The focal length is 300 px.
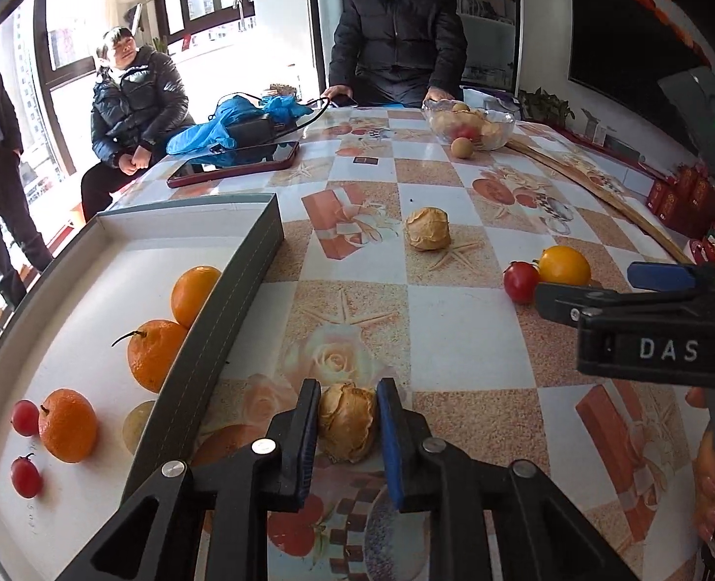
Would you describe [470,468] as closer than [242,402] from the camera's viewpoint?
Yes

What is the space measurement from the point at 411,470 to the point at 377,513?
0.04 meters

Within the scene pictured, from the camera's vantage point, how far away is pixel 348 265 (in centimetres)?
18.3

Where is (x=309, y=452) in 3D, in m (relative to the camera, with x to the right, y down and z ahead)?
(-0.014, 0.048, 0.080)

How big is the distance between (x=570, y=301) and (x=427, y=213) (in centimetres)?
10.1

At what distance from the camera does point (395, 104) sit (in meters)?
1.05

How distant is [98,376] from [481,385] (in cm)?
21.2

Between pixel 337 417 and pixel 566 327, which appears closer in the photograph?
pixel 337 417

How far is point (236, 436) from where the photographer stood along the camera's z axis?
0.11 meters

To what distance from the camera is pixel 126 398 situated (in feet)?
0.39

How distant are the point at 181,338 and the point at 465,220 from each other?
0.673 feet

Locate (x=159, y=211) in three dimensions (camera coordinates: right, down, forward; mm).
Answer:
(-160, -68, 203)

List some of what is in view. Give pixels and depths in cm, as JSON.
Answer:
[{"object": "white tray", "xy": [236, 313], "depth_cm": 14.7}, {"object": "papery husked fruit", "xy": [347, 420], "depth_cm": 9.9}, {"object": "phone", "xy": [234, 162], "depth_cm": 31.2}]

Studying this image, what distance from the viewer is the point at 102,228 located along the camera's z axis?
0.21m

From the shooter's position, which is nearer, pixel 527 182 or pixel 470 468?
pixel 470 468

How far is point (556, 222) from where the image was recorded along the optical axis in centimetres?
22.3

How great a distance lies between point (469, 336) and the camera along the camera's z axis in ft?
0.48

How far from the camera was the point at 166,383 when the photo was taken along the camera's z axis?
3.56 inches
